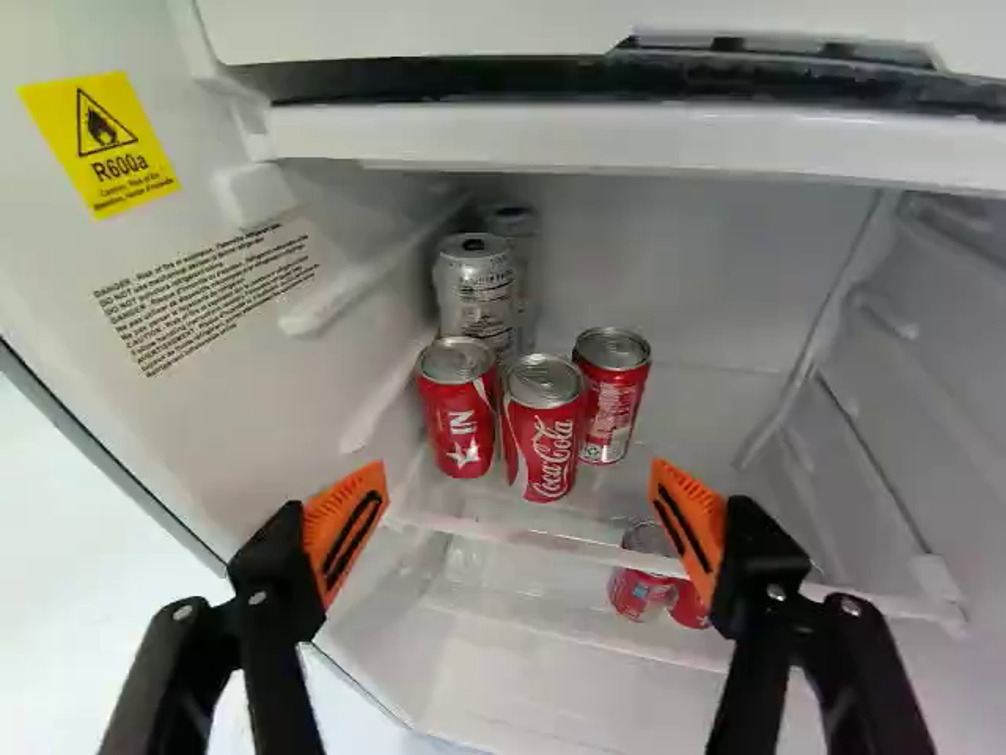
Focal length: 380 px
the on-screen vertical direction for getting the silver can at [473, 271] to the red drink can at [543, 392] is down
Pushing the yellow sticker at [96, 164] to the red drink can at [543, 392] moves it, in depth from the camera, farther
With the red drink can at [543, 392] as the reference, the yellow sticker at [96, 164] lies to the left in the picture.
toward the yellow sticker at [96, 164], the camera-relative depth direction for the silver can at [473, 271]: closer
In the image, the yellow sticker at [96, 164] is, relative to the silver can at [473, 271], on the left.
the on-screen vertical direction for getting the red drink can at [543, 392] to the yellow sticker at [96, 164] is up
